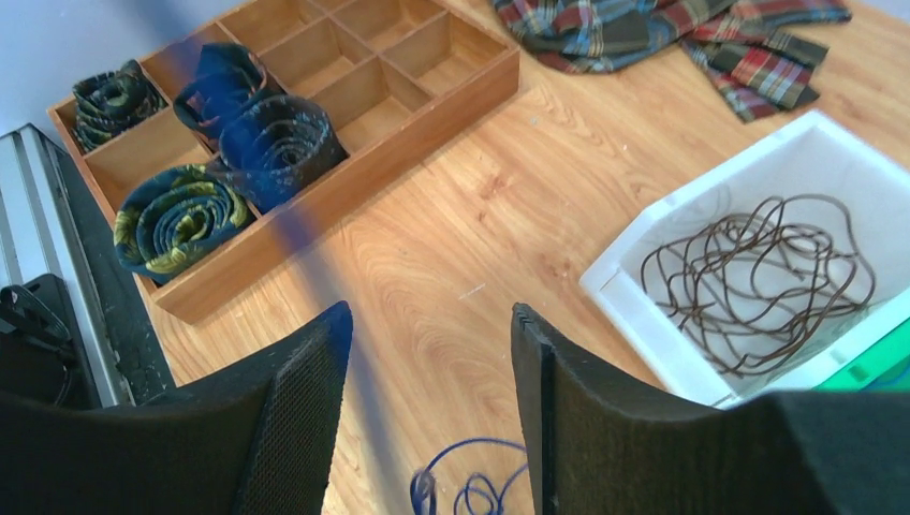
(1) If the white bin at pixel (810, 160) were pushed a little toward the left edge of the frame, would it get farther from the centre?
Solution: no
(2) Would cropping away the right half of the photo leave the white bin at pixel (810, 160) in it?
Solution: no
